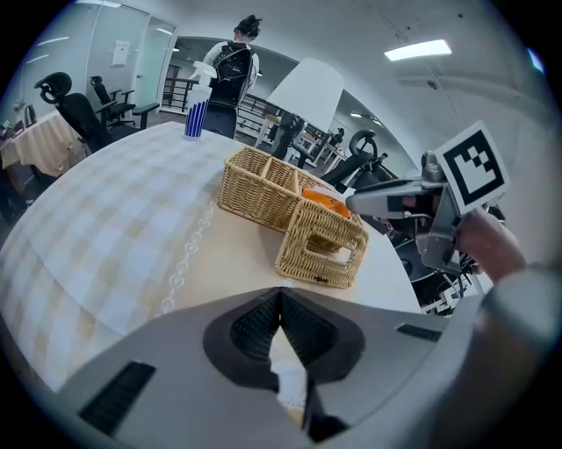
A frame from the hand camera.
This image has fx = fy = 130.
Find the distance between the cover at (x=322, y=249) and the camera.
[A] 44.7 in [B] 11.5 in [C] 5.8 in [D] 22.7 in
[B] 11.5 in
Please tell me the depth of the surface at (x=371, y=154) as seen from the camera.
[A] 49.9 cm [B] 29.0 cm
[A] 49.9 cm
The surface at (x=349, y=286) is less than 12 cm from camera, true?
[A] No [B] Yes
[A] No
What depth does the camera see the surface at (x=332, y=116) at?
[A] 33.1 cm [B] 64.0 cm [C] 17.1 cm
[A] 33.1 cm
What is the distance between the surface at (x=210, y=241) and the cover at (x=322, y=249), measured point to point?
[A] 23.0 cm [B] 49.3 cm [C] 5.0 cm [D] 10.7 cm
[A] 23.0 cm
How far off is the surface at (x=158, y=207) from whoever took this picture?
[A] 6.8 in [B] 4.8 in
[A] 6.8 in
